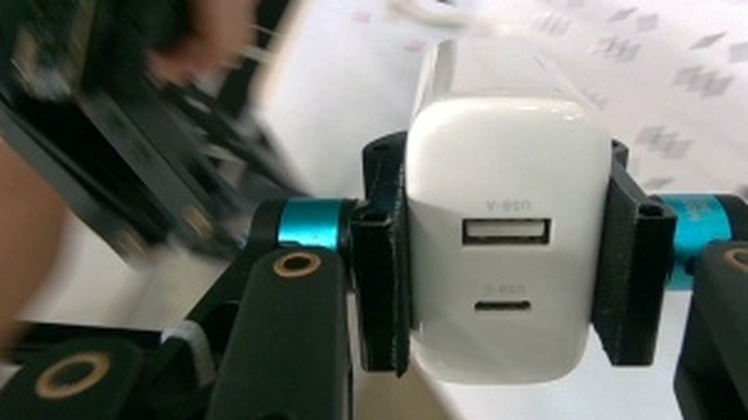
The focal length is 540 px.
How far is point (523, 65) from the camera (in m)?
0.100
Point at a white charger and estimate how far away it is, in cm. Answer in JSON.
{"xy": [508, 155], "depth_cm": 8.5}
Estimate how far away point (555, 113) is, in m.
0.083
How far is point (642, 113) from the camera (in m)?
0.208
